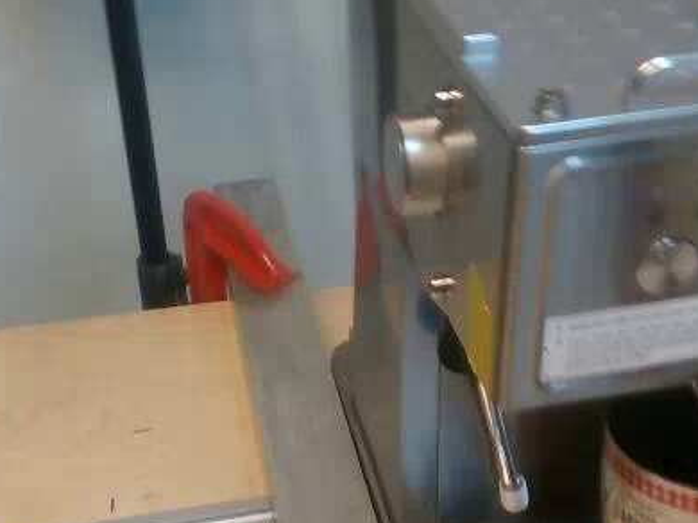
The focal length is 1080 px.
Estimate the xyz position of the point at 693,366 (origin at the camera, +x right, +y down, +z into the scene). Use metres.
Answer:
(0.109, 0.034, 0.354)

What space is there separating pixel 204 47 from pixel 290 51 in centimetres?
9.8

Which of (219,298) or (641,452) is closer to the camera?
(641,452)

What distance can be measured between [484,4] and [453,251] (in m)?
0.08

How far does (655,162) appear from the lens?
0.31m

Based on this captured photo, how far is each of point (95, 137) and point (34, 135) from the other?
2.62 inches

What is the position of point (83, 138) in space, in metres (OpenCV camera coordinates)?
(-0.299, -0.138, 1.219)

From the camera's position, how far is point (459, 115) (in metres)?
0.34

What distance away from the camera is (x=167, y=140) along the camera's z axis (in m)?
1.28

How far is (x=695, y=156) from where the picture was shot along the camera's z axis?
31.3cm

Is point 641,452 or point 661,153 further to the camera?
point 641,452

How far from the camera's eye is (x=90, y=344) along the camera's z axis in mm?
762

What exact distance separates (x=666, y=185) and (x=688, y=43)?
0.05 m

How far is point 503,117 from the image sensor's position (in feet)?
1.01

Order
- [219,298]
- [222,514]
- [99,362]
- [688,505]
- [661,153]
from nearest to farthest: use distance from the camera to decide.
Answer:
[661,153] < [688,505] < [222,514] < [99,362] < [219,298]

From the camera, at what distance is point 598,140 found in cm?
30.4

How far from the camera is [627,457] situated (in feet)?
1.41
